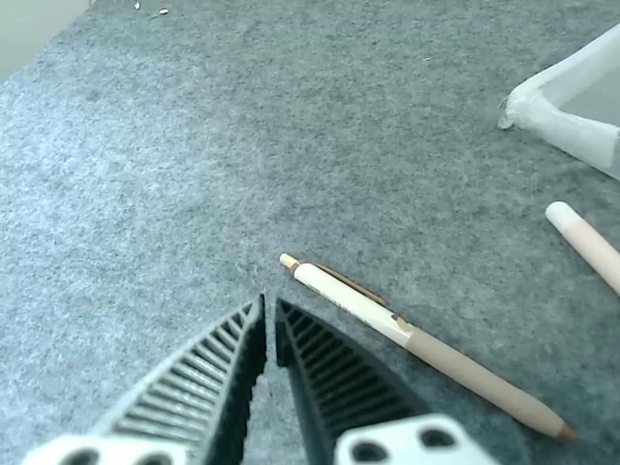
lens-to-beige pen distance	17 centimeters
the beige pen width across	1 centimeter
